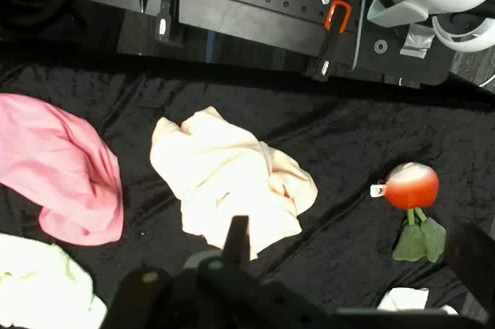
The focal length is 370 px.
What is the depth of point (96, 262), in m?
0.650
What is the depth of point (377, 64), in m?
0.549
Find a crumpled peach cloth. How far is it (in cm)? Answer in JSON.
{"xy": [223, 176], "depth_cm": 53.7}
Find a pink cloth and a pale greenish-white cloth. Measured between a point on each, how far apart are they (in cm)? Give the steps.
Pink cloth: at (53, 171), depth ≈ 51.9 cm
Pale greenish-white cloth: at (41, 288), depth ≈ 61.4 cm
Difference in the image plane ≈ 21.0 cm
Depth difference = 61.4 - 51.9 = 9.5 cm
Total distance = sqrt(difference in the image plane^2 + depth difference^2) = sqrt(21.0^2 + 9.5^2) = 23.0 cm
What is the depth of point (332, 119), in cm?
57.2
